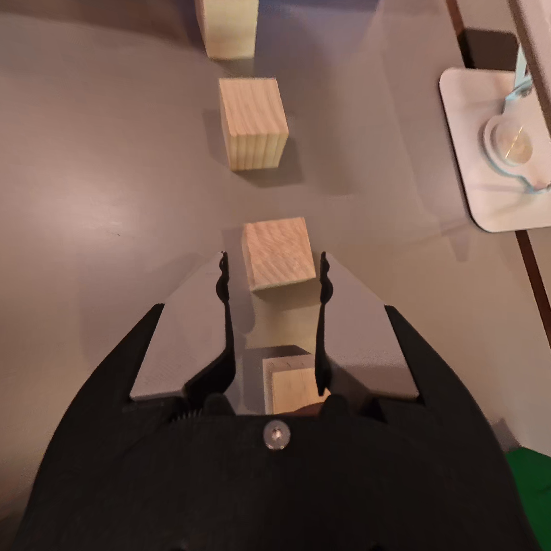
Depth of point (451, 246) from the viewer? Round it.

Approximately 28 centimetres.

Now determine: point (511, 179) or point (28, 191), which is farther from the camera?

Point (511, 179).

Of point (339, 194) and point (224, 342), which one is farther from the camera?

Point (339, 194).

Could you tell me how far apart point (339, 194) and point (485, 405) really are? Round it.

Approximately 28 centimetres.

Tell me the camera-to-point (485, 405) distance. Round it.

Approximately 25 centimetres.

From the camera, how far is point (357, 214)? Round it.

Approximately 26 centimetres.

